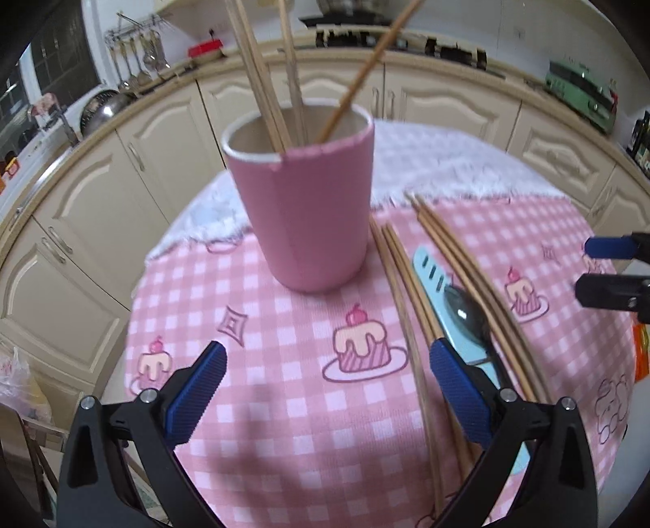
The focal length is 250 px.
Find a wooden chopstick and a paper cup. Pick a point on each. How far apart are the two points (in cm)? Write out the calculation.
Wooden chopstick: pixel (332, 123), depth ≈ 13.2 cm
Paper cup: pixel (305, 198), depth ≈ 11.0 cm
Gap in the image plane ≈ 5.8 cm
Depth gap = 13.2 - 11.0 = 2.2 cm
Total distance = √(gap in the image plane² + depth gap²) = √(5.8² + 2.2²) = 6.2 cm
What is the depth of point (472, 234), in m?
0.202
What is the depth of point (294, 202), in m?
0.111
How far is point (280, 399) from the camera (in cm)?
13.9
